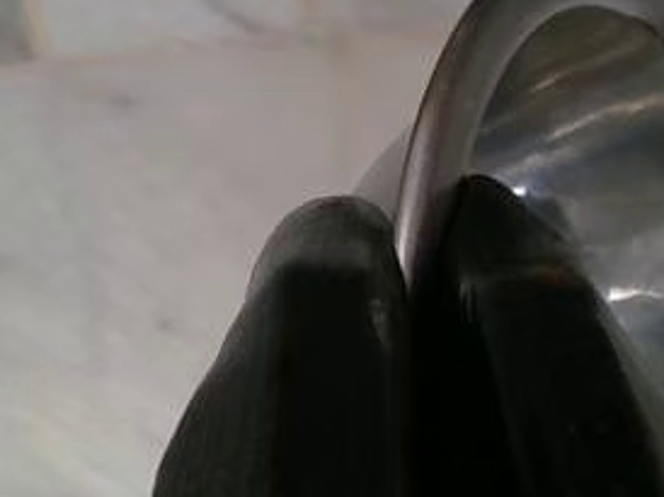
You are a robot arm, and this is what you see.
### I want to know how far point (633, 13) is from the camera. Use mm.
150

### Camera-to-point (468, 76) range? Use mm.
99

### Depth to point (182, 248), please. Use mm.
696

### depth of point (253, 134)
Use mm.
694

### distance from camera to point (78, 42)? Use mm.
697

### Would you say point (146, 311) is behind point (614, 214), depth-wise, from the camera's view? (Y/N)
Y

